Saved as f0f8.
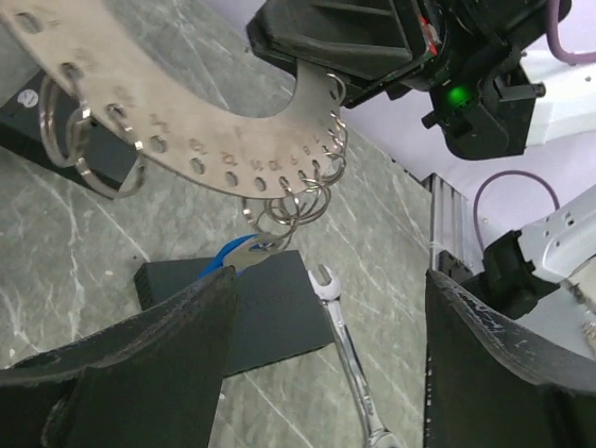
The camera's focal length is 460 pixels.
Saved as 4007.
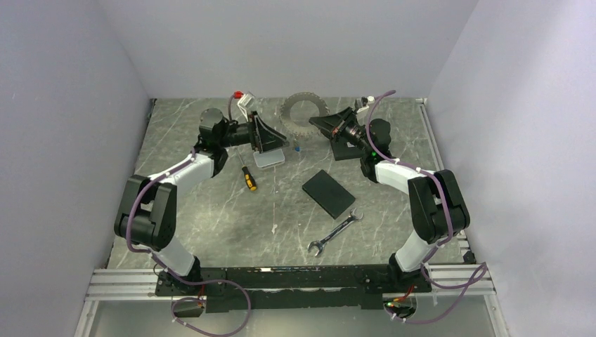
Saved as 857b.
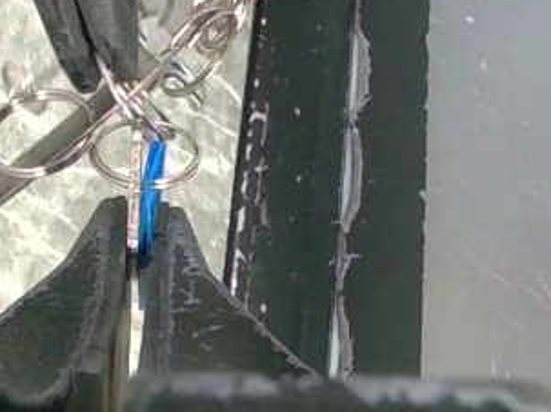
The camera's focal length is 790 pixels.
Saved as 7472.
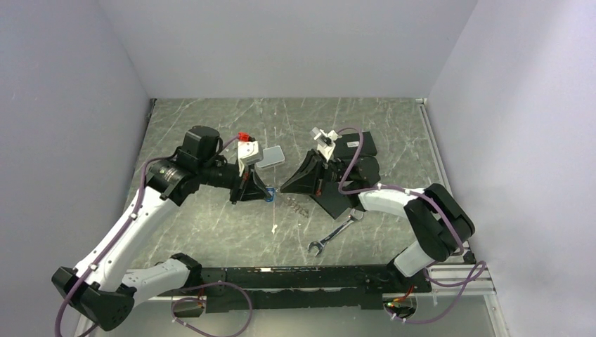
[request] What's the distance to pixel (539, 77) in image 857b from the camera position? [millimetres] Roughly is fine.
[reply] 545 mm from the camera.
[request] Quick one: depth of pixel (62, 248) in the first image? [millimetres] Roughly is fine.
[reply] Roughly 365 mm.
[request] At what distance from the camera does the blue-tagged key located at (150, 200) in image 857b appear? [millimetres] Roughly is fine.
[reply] 130 mm or so.
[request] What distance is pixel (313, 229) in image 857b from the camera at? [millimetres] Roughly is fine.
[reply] I'd estimate 462 mm.
